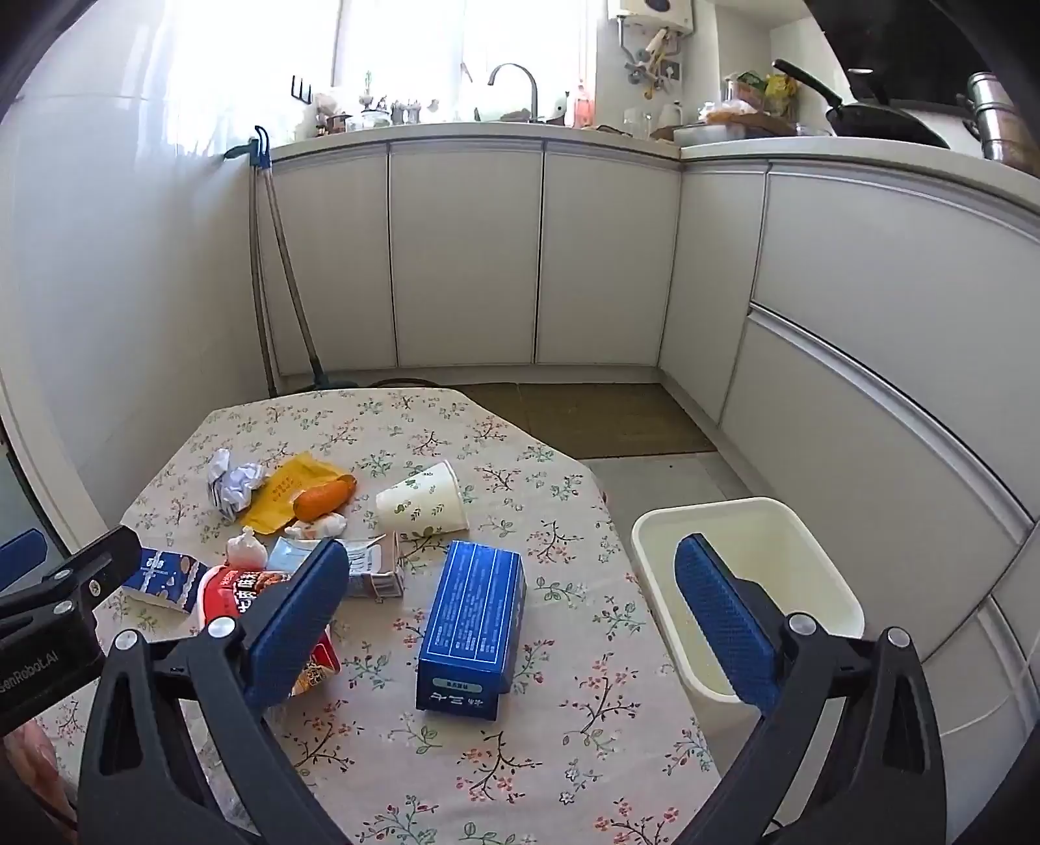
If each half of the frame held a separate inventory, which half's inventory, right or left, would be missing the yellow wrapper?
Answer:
right
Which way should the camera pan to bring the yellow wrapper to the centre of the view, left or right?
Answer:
left
